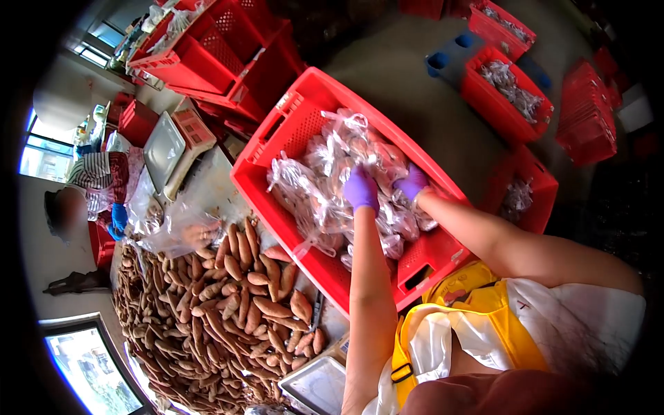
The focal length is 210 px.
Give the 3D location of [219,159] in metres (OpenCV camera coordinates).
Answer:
(-0.470, -0.184, 0.695)

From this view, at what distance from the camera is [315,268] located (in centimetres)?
56.8

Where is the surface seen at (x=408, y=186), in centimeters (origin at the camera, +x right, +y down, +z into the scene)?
(16.5, -5.4, 51.9)

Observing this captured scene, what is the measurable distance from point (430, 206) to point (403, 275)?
20.2 centimetres

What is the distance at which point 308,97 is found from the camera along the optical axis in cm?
55.2

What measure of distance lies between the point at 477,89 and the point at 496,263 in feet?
4.324

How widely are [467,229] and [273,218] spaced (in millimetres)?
512

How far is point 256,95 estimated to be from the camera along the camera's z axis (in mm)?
983

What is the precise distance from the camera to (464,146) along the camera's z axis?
130.8 centimetres

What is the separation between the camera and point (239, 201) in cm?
66.0

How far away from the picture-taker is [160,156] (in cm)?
64.6

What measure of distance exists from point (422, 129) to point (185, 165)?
1.570 m

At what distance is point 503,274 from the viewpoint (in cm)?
23.3

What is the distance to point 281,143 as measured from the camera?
2.067 ft

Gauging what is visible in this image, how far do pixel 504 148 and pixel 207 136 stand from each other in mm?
1785

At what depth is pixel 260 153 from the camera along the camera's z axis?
0.597 meters

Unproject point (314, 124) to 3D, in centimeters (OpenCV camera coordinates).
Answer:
(-10.0, -28.2, 68.2)
